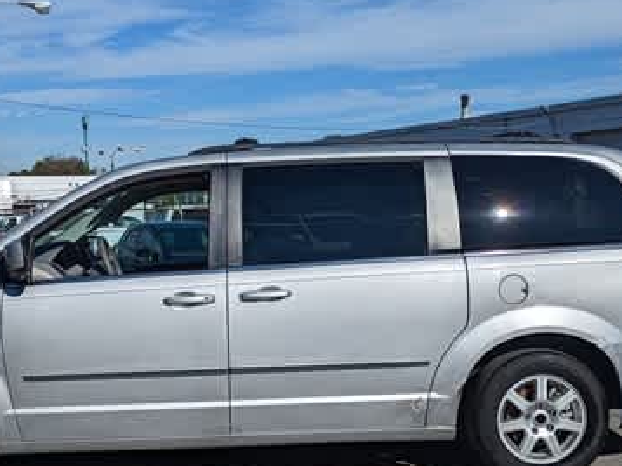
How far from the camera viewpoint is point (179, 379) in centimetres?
489

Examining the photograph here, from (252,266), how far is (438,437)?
4.74 ft

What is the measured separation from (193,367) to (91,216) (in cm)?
132

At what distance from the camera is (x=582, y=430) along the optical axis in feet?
17.0

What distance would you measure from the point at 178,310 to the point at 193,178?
2.67ft

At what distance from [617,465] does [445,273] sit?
169 cm

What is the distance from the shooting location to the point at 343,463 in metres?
5.57

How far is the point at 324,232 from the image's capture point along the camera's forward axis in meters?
5.14

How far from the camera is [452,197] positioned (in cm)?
526

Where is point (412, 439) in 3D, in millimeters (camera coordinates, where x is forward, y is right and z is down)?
(5169, 577, 1171)

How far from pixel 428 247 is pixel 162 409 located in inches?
67.8

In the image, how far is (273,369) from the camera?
4.93m

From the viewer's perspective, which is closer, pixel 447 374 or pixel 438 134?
pixel 447 374

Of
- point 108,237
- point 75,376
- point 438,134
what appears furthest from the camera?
point 438,134

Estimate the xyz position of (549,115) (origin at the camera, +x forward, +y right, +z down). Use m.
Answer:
(34.43, 8.71, -4.25)

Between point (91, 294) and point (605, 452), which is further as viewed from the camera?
point (605, 452)

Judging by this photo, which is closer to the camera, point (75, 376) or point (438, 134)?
point (75, 376)

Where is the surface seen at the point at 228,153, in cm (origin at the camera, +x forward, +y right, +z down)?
(530, -48, -45)

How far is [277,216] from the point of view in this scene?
5.14m

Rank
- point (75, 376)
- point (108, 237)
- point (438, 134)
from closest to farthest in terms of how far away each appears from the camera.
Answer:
point (75, 376), point (108, 237), point (438, 134)

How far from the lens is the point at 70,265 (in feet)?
17.7

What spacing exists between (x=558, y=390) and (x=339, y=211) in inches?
62.6

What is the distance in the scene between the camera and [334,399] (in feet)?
16.4
